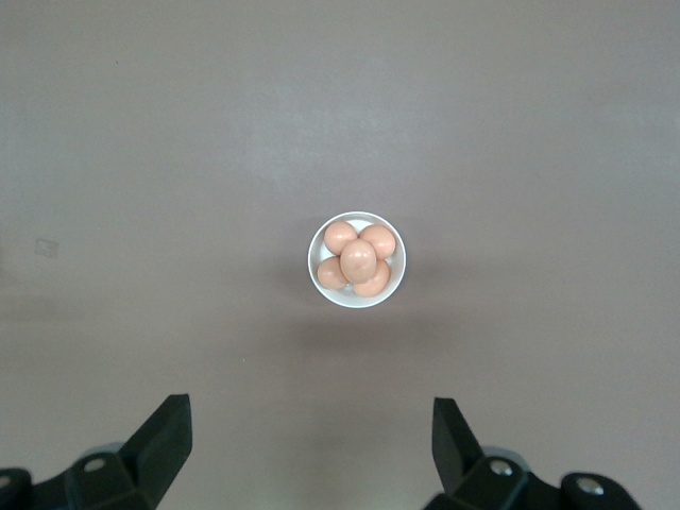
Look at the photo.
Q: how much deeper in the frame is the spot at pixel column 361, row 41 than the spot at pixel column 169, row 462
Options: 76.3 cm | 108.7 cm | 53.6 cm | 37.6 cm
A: 37.6 cm
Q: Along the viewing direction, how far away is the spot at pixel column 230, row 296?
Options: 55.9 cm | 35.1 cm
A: 55.9 cm
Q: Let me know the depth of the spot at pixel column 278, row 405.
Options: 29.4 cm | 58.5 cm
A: 58.5 cm
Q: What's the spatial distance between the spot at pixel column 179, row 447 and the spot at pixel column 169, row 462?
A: 0.8 cm.
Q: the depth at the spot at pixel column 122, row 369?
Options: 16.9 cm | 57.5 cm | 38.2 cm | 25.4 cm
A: 57.5 cm
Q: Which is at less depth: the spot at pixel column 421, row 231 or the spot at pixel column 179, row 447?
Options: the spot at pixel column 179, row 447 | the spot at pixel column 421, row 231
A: the spot at pixel column 179, row 447
